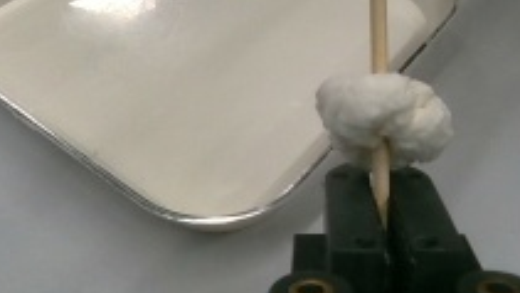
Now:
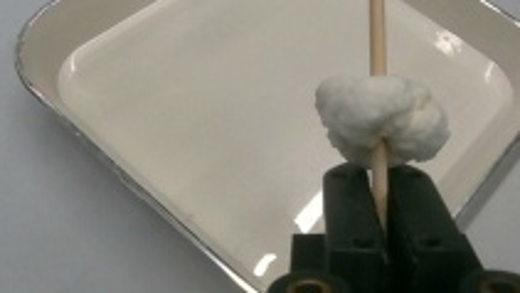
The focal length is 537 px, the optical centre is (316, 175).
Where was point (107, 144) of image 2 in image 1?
[15, 95]
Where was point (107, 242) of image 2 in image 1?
[14, 183]
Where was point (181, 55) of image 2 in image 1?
[92, 13]
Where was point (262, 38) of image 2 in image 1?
out of view
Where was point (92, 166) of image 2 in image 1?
[1, 117]
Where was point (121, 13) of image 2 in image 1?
out of view
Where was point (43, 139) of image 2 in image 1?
out of view
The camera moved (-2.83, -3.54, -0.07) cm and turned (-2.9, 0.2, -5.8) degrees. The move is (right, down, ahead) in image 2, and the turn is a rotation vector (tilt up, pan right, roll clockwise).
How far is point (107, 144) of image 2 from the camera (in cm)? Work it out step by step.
Same point in image 1: (15, 95)
Lens distortion: small
Without the rotation = (15, 95) rotated by (2.9, -0.2, 5.8) degrees = (21, 36)
Disparity in y = 36 − 144 = -108 px
Pixels from centre = 36 − 175 = -139 px
Depth = (focal length × move down − pixels from centre × move ahead) ÷ disparity = (537 × (-3.54) − (-139) × (-0.07)) ÷ (-108) = (-1900.98 − 9.73) ÷ (-108) = -1910.71 ÷ (-108) = 17.7 cm
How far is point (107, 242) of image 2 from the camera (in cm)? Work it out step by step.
Same point in image 1: (14, 183)
Lens distortion: small
Without the rotation = (14, 183) rotated by (2.9, -0.2, 5.8) degrees = (13, 125)
Disparity in y = 125 − 242 = -117 px
Pixels from centre = 125 − 175 = -50 px
Depth = (focal length × move down − pixels from centre × move ahead) ÷ disparity = (537 × (-3.54) − (-50) × (-0.07)) ÷ (-117) = (-1900.98 − 3.5) ÷ (-117) = -1904.48 ÷ (-117) = 16.3 cm
